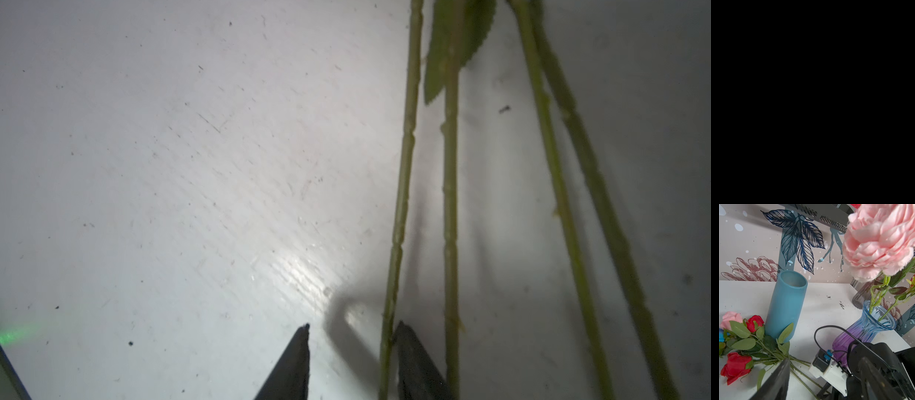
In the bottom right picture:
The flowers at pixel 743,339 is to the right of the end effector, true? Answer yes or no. No
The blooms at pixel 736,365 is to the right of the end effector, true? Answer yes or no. No
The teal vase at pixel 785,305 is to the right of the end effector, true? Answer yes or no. No
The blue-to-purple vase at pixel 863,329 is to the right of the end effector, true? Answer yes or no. Yes
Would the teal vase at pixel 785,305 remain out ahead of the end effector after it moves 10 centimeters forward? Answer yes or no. Yes
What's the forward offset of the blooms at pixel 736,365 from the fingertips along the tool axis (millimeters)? 101 millimeters or so.
